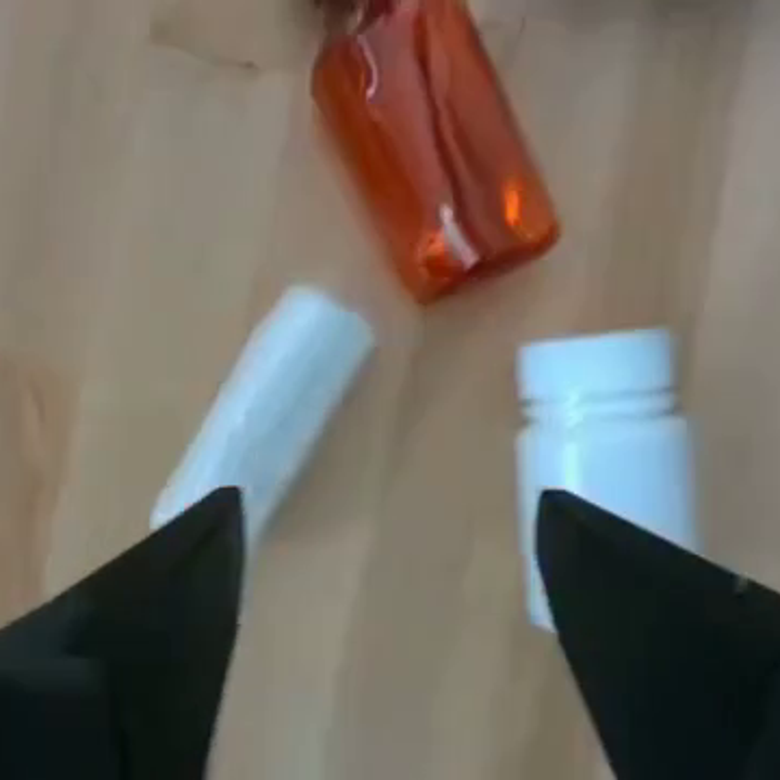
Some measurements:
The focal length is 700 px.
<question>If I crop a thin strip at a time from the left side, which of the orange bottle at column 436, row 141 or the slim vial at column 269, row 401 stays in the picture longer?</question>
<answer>the orange bottle</answer>
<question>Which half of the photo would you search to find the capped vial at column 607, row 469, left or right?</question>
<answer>right</answer>
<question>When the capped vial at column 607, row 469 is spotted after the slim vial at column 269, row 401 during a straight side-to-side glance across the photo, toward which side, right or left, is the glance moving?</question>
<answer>right</answer>
